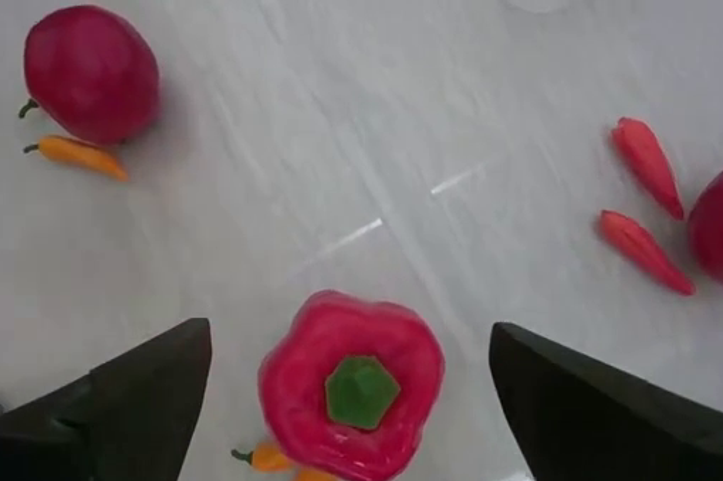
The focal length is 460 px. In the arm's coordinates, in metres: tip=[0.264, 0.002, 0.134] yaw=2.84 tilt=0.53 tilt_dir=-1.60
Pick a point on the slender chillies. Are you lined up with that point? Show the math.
Slender chillies: at (647, 168)
Spot straight below the gripper: (369, 333)
Offset right in the picture ≈ 0.141 m
Offset up in the picture ≈ 0.084 m
Picture right, in the arm's axes = (cos(yaw), sin(yaw)) = (cos(2.84), sin(2.84)) = (-0.955, 0.297)
Picture up, in the arm's axes = (-sin(yaw), cos(yaw)) = (-0.297, -0.955)
Move = offset right · picture right + offset up · picture up = 0.141 · (-0.955, 0.297) + 0.084 · (-0.297, -0.955) = (-0.160, -0.038) m
New position = tip + move = (0.264, 0.002) + (-0.160, -0.038) = (0.104, -0.036) m
Length of the move = √((-0.160)² + (-0.038)²) = 0.164 m
Lined up (within 0.02 m)? 0.164 ≥ 0.02, so no
